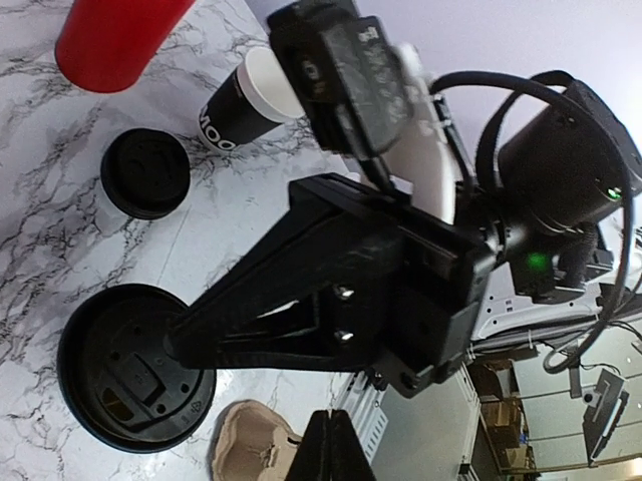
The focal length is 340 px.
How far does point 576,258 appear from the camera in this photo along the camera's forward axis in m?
0.163

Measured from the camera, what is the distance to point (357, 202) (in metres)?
0.129

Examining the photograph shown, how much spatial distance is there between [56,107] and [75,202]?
0.097 m

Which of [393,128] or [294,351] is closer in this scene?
[393,128]

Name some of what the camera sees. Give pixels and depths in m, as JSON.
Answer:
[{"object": "loose black lid", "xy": [146, 171], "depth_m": 0.264}]

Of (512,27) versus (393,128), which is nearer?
(393,128)

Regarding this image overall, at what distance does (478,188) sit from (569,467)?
5.045 m

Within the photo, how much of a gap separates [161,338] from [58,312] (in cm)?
12.9

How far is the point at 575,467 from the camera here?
287.8 centimetres

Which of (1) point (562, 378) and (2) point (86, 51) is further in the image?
(1) point (562, 378)

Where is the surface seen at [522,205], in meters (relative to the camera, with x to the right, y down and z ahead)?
(0.092, -0.019, 0.142)

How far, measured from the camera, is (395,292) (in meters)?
0.124

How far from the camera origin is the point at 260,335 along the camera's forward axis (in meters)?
0.131

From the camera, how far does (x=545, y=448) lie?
3.055 metres

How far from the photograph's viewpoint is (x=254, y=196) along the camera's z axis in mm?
398

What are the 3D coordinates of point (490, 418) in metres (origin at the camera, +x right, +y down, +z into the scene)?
(1.849, 1.947, 3.212)

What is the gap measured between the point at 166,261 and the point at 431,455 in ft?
1.988

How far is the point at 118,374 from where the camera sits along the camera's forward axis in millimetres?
128
